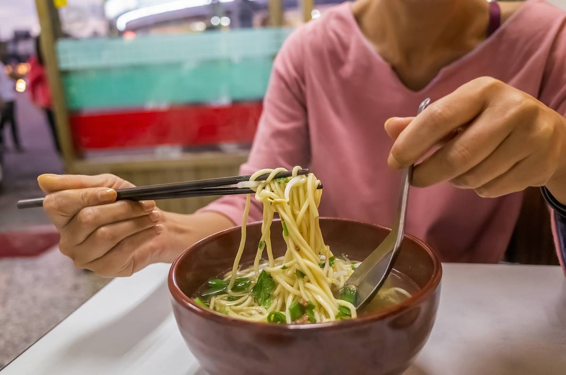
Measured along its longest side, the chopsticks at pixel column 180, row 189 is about 0.234 m.
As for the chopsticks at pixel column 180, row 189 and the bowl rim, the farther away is the chopsticks.
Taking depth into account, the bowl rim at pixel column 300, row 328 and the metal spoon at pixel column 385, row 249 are 0.128 m apart.
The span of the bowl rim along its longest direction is 0.155 m.
